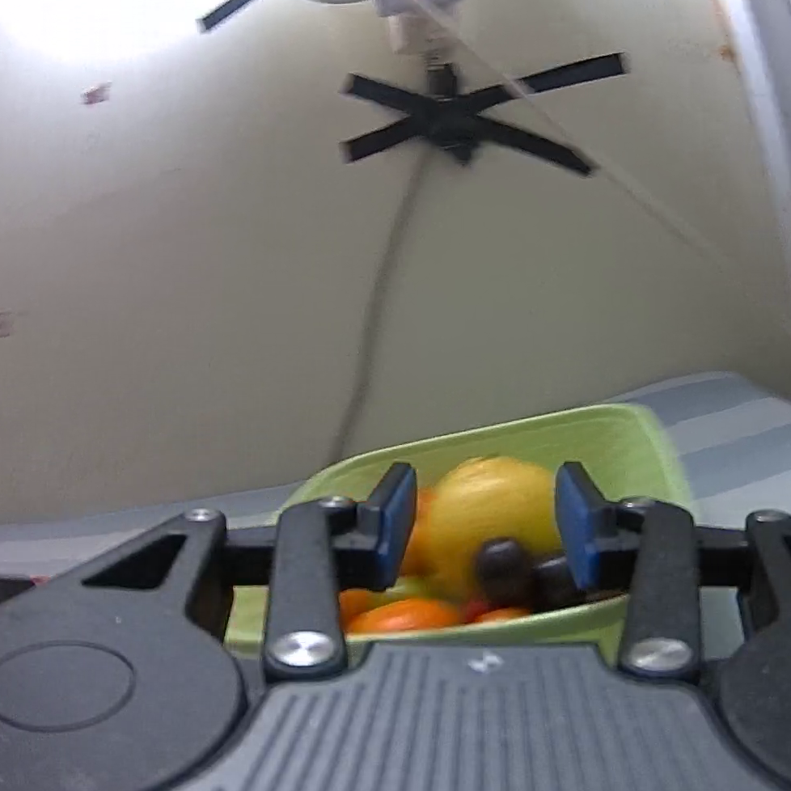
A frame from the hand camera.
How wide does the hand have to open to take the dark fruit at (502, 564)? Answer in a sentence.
The span of the dark fruit at (502, 564) from edge to edge is 1.9 cm.
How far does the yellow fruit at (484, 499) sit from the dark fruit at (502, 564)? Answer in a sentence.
Going straight from the dark fruit at (502, 564) to the yellow fruit at (484, 499) covers 4.4 cm.
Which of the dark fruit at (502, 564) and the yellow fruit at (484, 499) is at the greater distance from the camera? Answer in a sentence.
Seen from the camera, of the dark fruit at (502, 564) and the yellow fruit at (484, 499) the further one is the yellow fruit.
